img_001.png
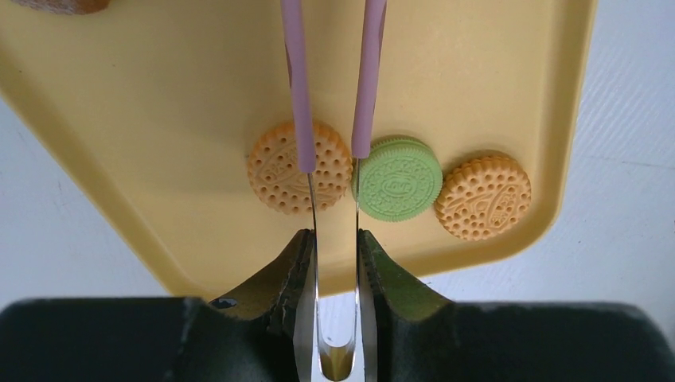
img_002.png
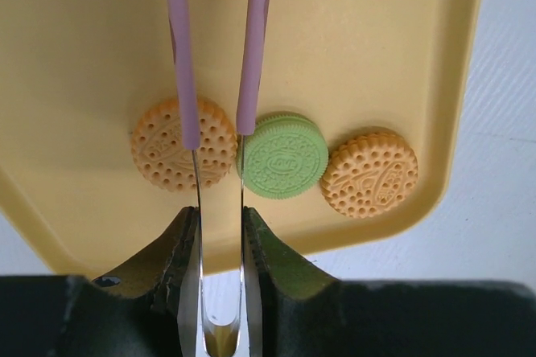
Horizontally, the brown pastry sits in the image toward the right.
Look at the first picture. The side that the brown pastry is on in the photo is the right.
